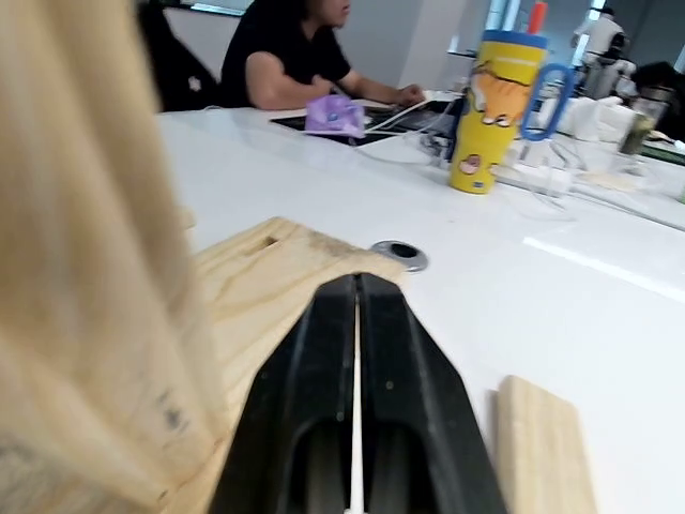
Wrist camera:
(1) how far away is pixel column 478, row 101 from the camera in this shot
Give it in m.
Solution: approx. 0.447 meters
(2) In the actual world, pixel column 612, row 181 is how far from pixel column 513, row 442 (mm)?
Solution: approx. 730 millimeters
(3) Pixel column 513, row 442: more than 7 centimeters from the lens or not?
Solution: yes
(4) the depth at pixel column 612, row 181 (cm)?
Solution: approx. 65.9 centimeters
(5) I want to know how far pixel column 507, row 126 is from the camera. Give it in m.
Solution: approx. 0.450 meters
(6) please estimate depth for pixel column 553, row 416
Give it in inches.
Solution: approx. 6.9 inches
